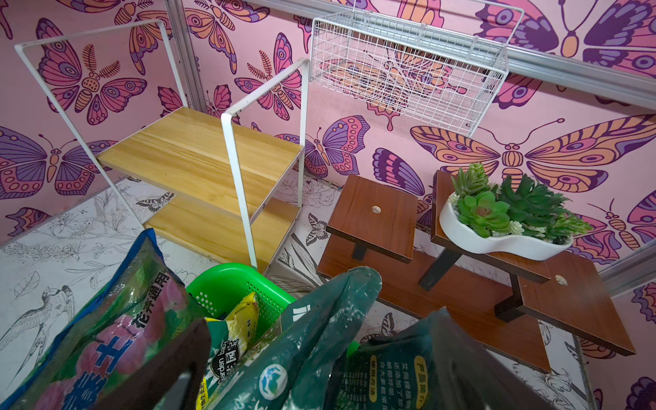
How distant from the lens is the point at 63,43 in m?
0.483

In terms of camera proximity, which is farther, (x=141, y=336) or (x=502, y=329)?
(x=502, y=329)

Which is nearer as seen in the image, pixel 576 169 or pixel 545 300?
pixel 545 300

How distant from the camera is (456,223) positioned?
293 mm

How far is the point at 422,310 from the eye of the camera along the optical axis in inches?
18.78

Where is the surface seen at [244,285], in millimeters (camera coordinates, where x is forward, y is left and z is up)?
(404, 136, -138)

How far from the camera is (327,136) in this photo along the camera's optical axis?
65.5cm

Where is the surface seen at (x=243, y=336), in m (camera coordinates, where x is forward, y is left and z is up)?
(0.314, 0.107, -0.172)

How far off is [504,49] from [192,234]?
0.636 m

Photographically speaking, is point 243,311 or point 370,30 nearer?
point 243,311

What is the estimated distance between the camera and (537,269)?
0.306 metres

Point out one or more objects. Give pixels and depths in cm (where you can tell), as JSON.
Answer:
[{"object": "shelf", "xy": [198, 156], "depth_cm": 40.2}, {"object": "dark green bag", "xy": [319, 319]}, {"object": "green basket", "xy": [227, 280], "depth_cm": 40.0}]

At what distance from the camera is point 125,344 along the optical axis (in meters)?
0.233

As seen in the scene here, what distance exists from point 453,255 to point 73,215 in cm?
82.5

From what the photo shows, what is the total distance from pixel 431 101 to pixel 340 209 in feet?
0.979

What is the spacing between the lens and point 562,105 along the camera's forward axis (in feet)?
1.313

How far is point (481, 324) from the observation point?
1.555 feet

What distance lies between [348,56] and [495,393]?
56.8cm
